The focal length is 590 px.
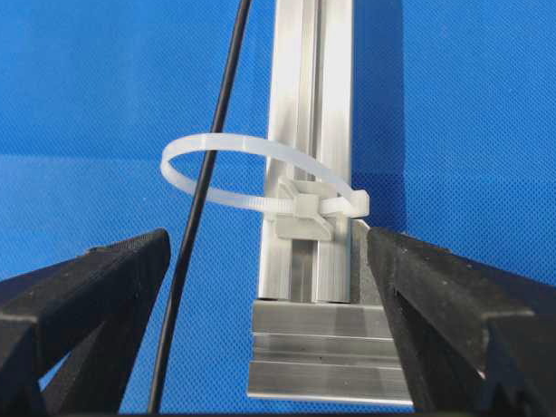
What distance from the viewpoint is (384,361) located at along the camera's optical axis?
182 mm

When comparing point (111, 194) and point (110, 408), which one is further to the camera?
point (111, 194)

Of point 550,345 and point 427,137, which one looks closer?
point 550,345

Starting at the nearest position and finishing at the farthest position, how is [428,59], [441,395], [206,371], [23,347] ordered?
[23,347] < [441,395] < [206,371] < [428,59]

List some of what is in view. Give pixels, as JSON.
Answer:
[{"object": "wire", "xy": [201, 194]}]

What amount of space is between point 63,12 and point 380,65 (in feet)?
0.477

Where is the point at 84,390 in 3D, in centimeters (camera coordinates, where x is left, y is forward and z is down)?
(3.6, 10.8, 3.4)

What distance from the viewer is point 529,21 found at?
254 mm

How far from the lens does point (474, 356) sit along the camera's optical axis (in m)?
0.089

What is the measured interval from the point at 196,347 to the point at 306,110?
9.5 cm

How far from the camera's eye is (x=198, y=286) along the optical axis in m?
0.219

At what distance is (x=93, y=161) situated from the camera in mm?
241

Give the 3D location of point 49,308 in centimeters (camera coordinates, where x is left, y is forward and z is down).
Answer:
(3.3, 8.6, 1.5)

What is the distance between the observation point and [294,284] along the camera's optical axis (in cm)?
19.3

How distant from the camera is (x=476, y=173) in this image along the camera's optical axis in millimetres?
230

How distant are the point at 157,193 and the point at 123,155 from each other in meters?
0.023

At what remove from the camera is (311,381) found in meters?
0.177

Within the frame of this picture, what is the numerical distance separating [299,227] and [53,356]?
4.44 inches
